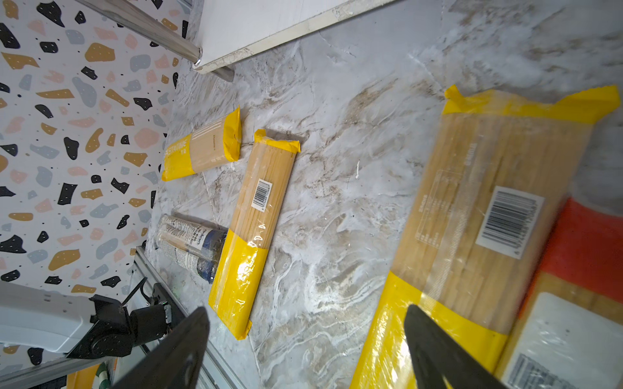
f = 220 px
**What is the lateral distance, with direction, from the gripper tips to the yellow-ended pack located at (511, 143)?**
Right 0.139m.

**wrist cam: the yellow-ended pack located at (511, 143) above or below the jaws' center line, how far**
Up 0.049m.

**Moving forward 0.17m along where it's aimed, does the hand stay short of the yellow-ended pack located at (511, 143)? True or false?**
False.

